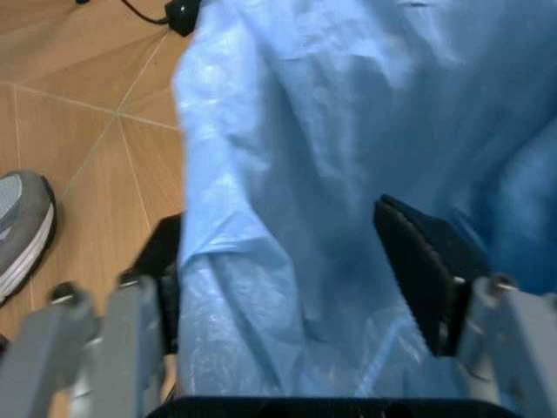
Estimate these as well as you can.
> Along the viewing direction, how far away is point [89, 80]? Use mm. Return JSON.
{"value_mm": 461}
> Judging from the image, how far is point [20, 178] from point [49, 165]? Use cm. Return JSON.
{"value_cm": 3.7}
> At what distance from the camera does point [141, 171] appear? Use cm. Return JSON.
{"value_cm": 38.7}
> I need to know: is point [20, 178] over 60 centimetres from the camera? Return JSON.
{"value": false}
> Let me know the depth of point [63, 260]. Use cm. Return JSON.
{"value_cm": 33.6}
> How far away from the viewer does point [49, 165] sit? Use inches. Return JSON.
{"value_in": 15.4}
